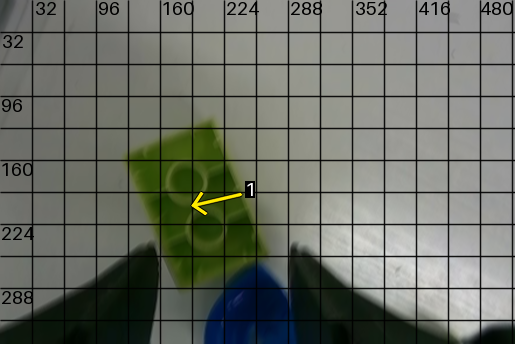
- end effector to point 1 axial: 1.2 cm.
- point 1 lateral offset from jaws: 0.9 cm to the left.
